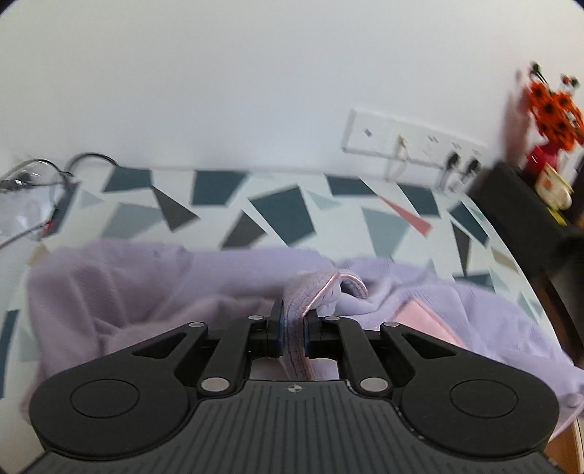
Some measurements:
Is distance camera to the point at (87,100) smaller than 10cm?
[A] No
[B] Yes
Answer:
A
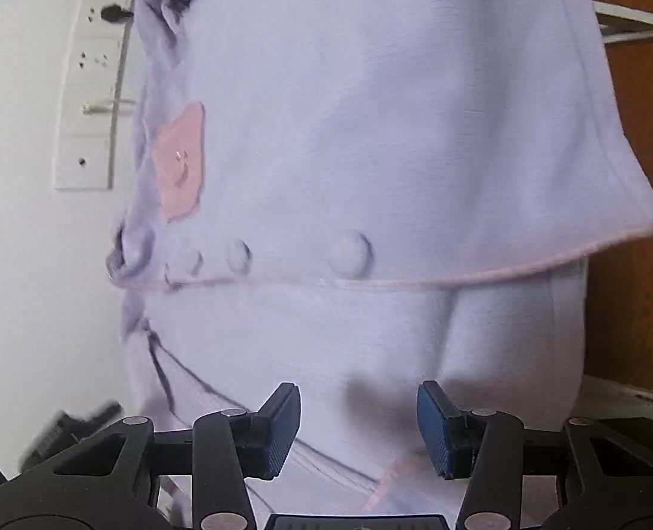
Is distance camera to the point at (580,474) smaller than 10cm?
[A] No
[B] Yes
Answer:
B
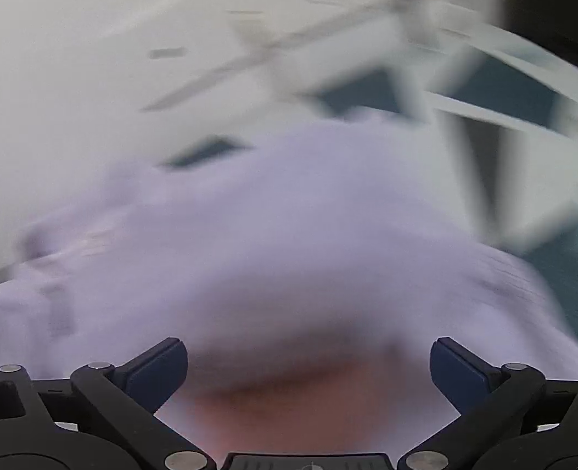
Is distance camera to the point at (572,246) smaller than 36cm?
[A] Yes
[B] No
Answer:
A
